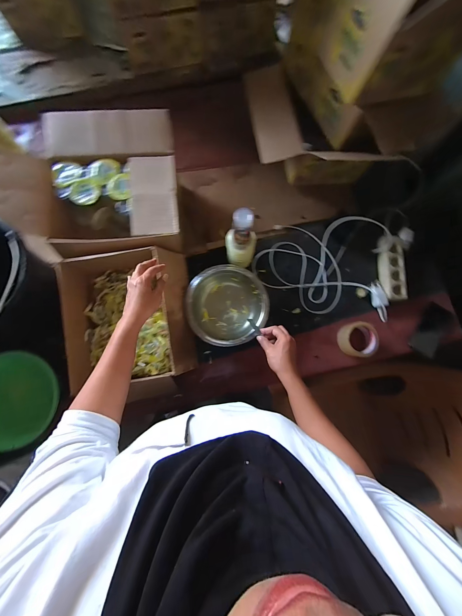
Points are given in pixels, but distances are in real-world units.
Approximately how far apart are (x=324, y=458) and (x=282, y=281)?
0.556 meters

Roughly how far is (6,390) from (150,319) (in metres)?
0.387

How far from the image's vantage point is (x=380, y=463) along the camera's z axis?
1.176 metres

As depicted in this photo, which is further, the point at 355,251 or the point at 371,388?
the point at 371,388

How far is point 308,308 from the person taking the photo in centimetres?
75.2

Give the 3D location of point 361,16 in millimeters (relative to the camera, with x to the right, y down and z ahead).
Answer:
(246, -549, 467)

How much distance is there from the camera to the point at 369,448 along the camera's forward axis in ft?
3.997

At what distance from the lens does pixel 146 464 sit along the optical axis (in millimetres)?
246

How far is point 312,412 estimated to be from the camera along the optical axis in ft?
1.561

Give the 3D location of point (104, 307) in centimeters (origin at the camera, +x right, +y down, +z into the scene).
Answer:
(-37.1, -0.1, 72.5)

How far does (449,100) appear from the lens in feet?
2.176

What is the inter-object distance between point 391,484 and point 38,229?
5.461 ft

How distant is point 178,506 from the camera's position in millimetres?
195

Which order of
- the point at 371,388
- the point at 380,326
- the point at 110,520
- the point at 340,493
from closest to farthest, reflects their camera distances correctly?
the point at 110,520 → the point at 340,493 → the point at 380,326 → the point at 371,388

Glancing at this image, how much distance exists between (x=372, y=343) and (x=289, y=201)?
50.3 cm

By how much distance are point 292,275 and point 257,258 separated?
0.401 feet

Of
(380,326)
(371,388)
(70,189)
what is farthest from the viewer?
(371,388)

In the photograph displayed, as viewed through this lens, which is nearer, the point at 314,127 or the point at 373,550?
the point at 373,550

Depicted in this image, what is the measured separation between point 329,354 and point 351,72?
2.206 feet

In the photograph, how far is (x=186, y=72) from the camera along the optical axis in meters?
0.775

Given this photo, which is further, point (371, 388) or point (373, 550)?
point (371, 388)

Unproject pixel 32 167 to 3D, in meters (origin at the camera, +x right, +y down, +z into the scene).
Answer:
(-0.498, -0.353, 0.622)

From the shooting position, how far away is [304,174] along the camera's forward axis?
2.479ft
